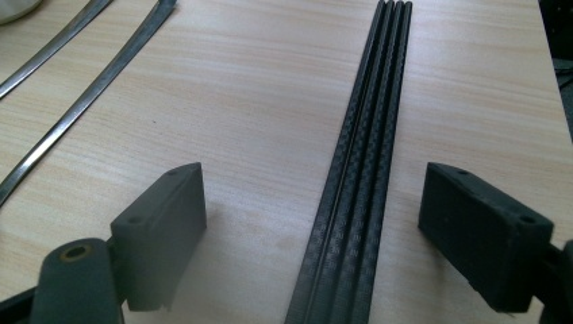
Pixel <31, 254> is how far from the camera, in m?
I'd say 0.101 m.
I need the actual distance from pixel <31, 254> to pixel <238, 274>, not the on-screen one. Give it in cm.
Roughly 7.3 cm in a straight line.
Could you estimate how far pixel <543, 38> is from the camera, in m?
0.152 m.
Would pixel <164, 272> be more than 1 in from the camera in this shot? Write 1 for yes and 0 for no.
1
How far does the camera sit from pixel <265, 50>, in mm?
149 mm.
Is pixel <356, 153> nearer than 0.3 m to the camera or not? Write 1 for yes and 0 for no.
1
